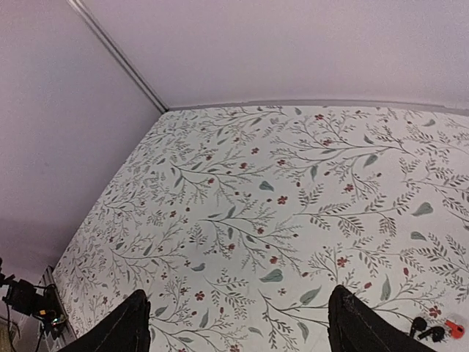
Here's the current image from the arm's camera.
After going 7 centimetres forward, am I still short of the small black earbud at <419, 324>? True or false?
false

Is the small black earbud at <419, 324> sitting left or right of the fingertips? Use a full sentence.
For alignment with the small black earbud at <419, 324>, the direction of travel is right.

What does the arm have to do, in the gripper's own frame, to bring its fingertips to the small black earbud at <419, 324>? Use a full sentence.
The TCP reaches the small black earbud at <419, 324> after a tool-frame translation of 19.7 centimetres right, 13.8 centimetres down and 3.6 centimetres forward.

